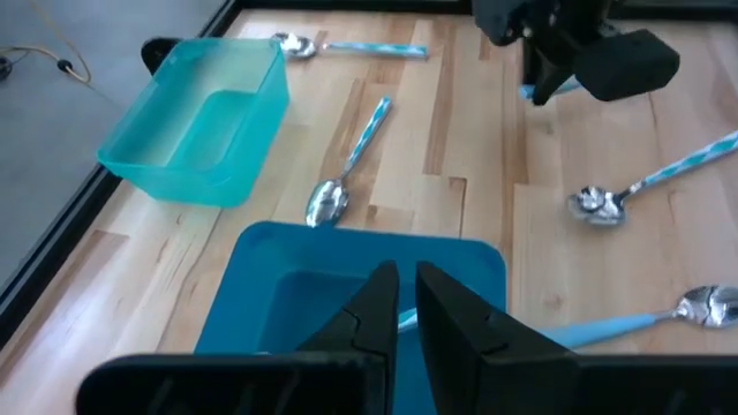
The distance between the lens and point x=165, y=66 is 15.6 inches.
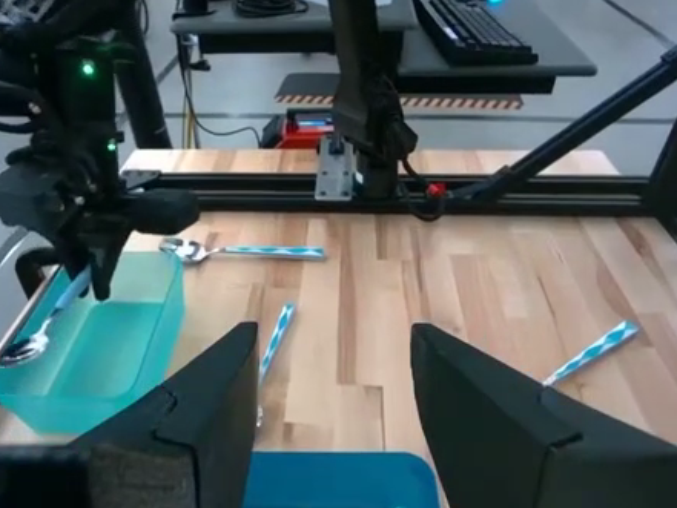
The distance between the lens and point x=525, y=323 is 21.0 inches.
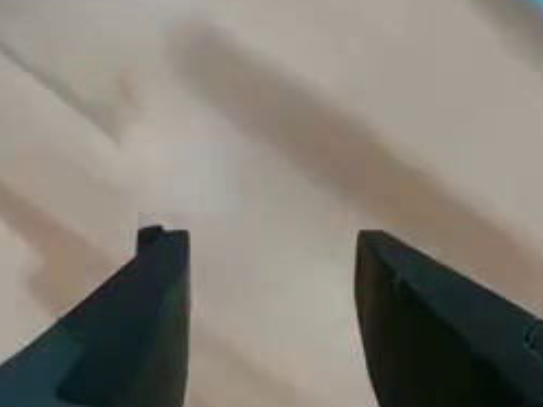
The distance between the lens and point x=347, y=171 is 7.9 inches.
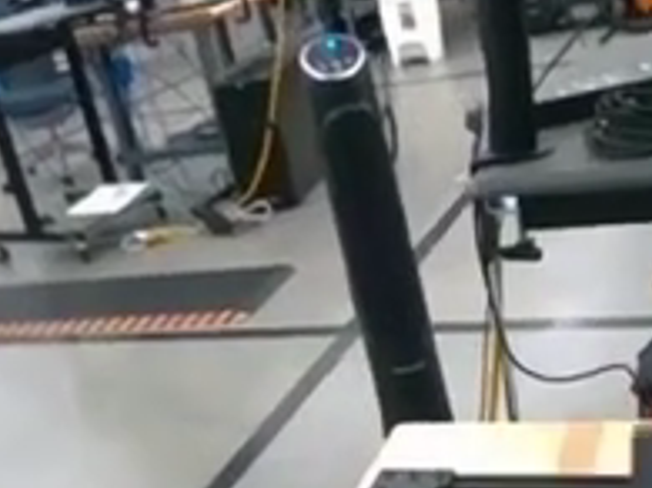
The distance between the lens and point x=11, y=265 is 185.2 inches.
